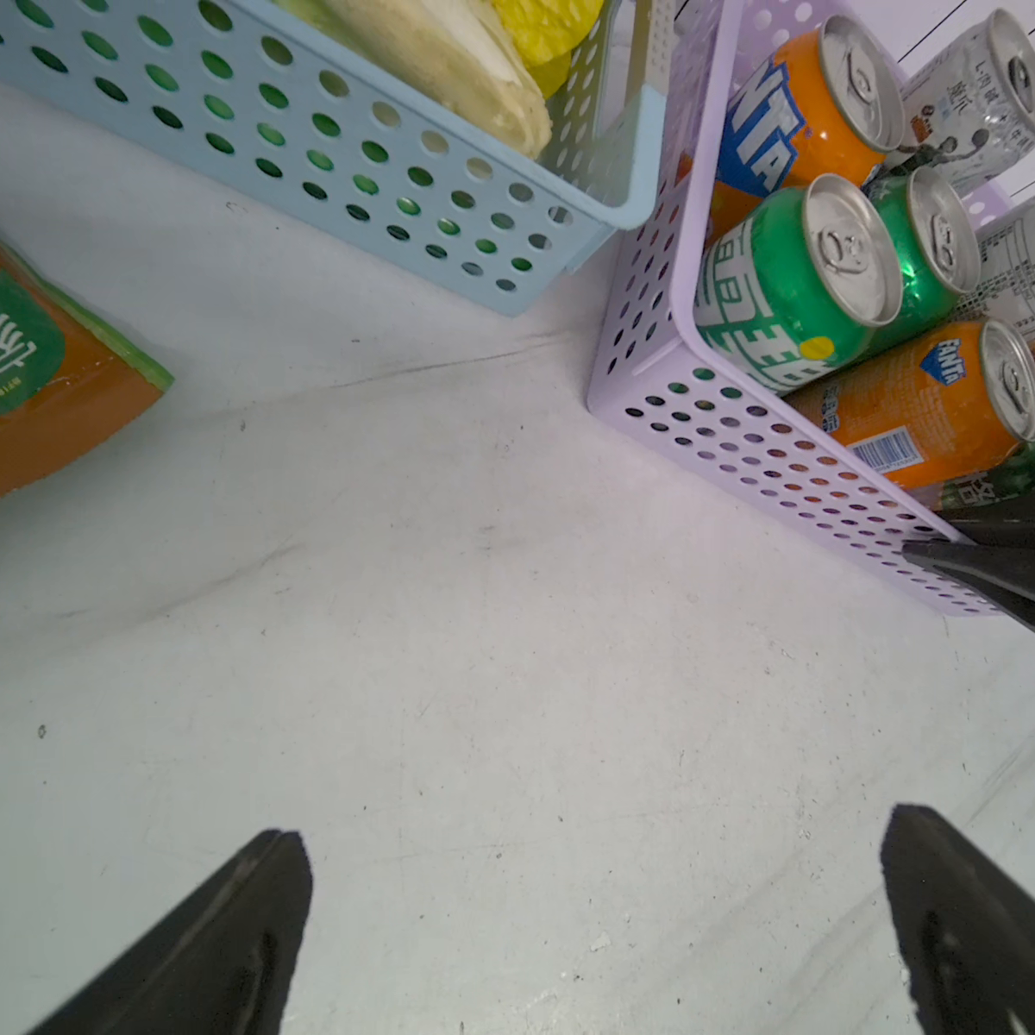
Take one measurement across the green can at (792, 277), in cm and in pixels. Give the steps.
Physical size ≈ 7.1 cm
Edges: (745, 220), (859, 357)
Size in pixels = sqrt((859 - 745)^2 + (357 - 220)^2) = 178 px
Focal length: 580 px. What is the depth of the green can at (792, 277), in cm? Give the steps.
Depth = focal length * physical size / size in pixels = 580 * 7.1 / 178 = 23.1 cm
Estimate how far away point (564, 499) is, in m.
0.260
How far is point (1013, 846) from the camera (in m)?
0.406
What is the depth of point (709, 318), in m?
0.255
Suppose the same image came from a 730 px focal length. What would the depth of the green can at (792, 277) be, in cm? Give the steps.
Depth = focal length * physical size / size in pixels = 730 * 7.1 / 178 = 29.1 cm
